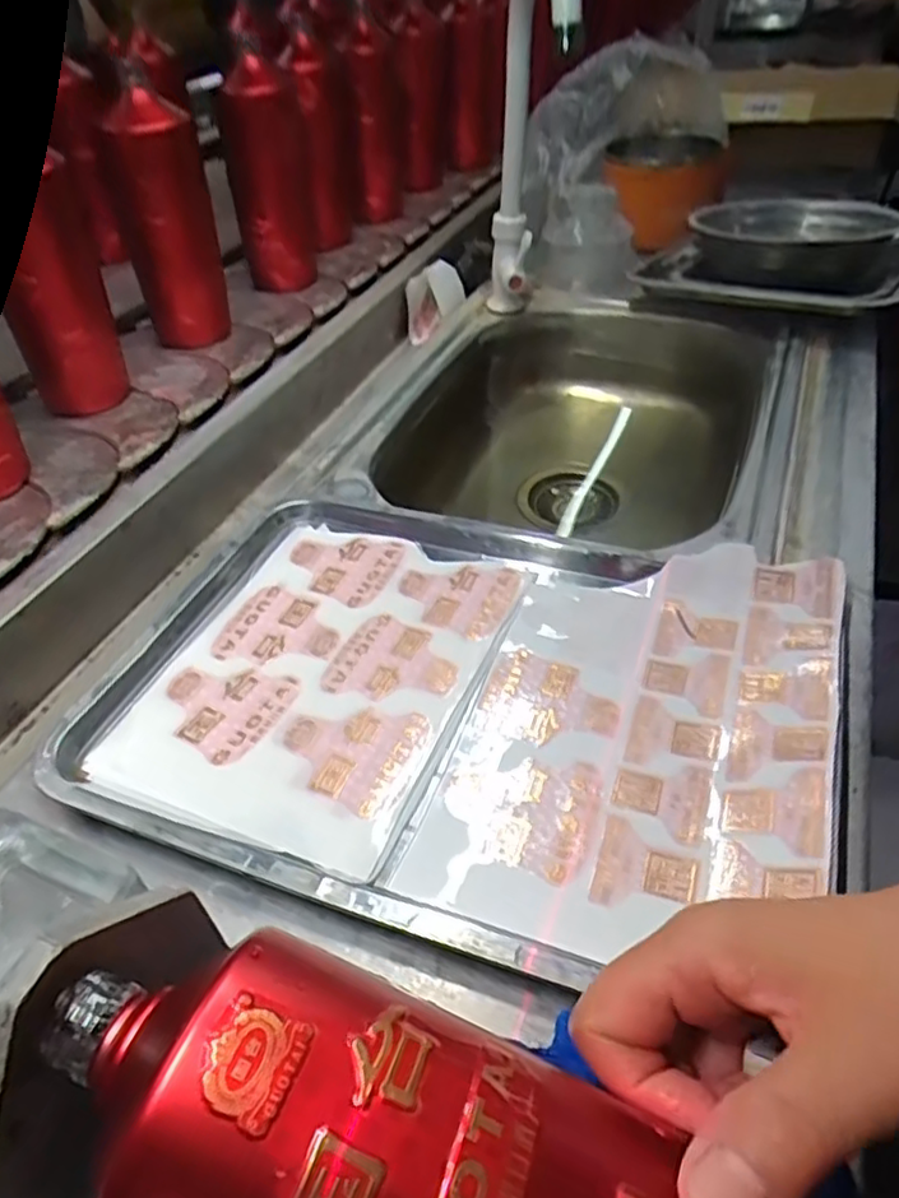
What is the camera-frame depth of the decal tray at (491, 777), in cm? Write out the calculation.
Edges: (46, 747), (836, 827)
Physical size across the line of sight: about 43.6 cm
Apparent size = sqrt((836 - 46)^2 + (827 - 747)^2) = 794 px
Focal length: about 760 px
Depth = focal length * physical size / apparent size = 760 * 43.6 / 794 = 41.7 cm
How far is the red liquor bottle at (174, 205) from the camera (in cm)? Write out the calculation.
Edges: (130, 65), (194, 349)
Physical size across the line of sight: about 25.9 cm
Apparent size = sqrt((194 - 130)^2 + (349 - 65)^2) = 291 px
Depth = focal length * physical size / apparent size = 760 * 25.9 / 291 = 67.6 cm
